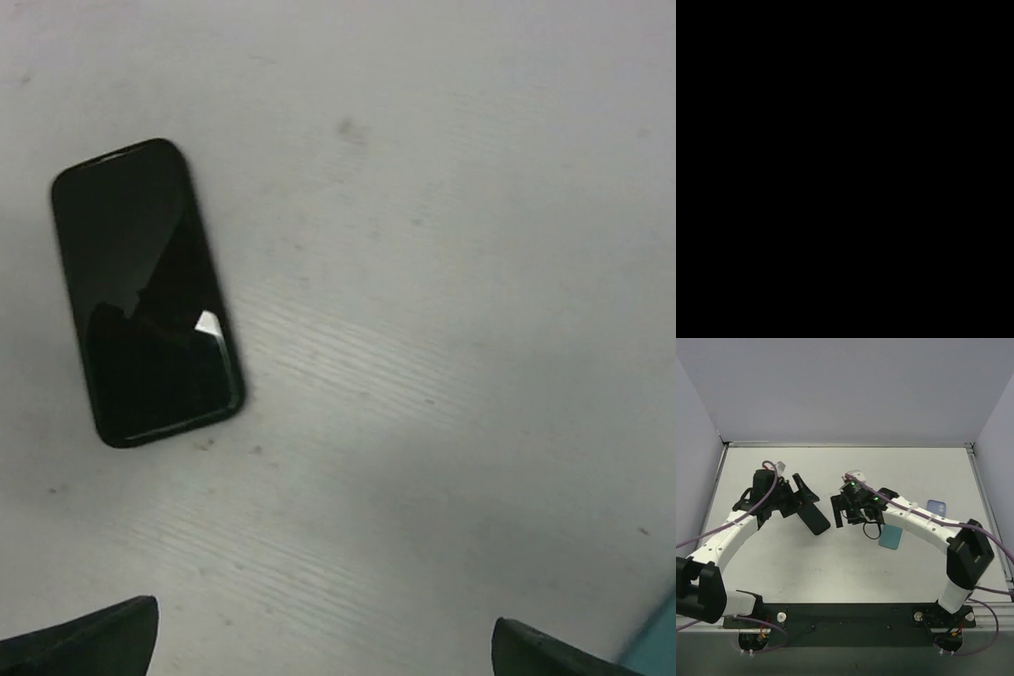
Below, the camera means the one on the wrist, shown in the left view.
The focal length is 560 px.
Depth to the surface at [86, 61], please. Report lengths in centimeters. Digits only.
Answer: 25.6
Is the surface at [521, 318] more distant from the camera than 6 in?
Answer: Yes.
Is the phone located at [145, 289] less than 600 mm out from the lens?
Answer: Yes.
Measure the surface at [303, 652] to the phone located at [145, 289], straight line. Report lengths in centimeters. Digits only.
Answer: 18.2
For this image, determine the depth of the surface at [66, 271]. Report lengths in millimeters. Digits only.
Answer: 253
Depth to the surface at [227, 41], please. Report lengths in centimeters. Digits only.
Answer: 25.0
